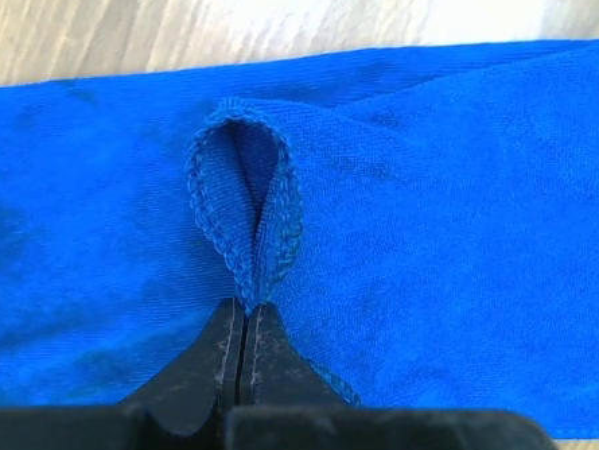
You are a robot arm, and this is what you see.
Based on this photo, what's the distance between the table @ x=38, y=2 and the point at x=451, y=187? Somewhere around 0.151 metres.
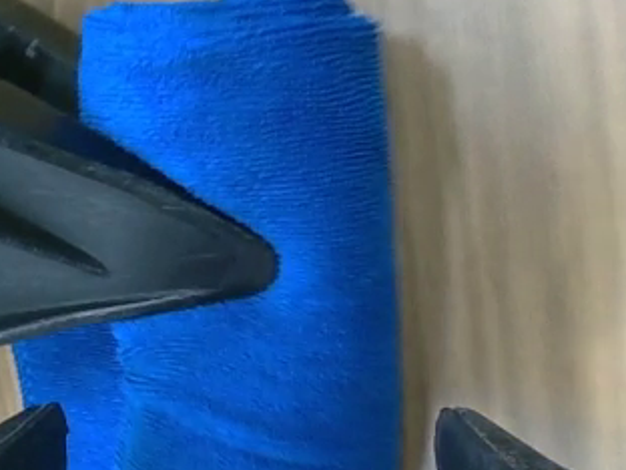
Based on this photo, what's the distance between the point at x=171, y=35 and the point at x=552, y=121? Somewhere around 0.079 metres.
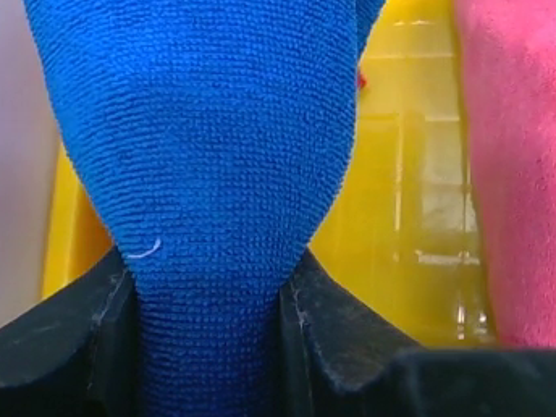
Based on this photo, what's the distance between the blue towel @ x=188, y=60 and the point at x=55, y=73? Somewhere around 0.027 metres.
